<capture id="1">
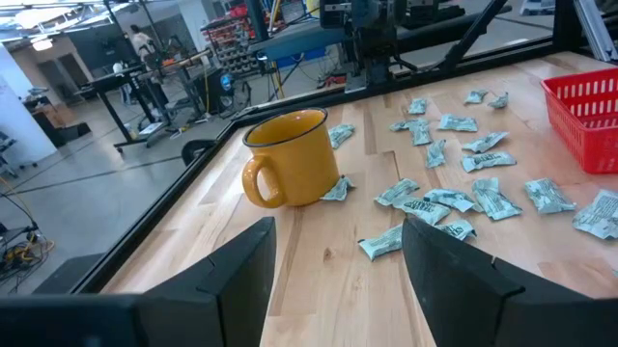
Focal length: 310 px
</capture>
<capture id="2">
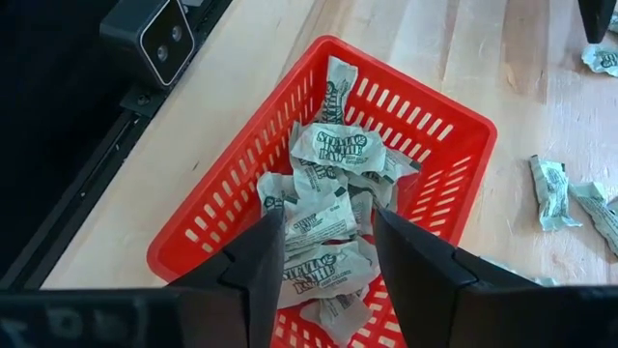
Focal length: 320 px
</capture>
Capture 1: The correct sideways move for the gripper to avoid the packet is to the left.
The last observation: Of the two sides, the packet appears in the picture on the right.
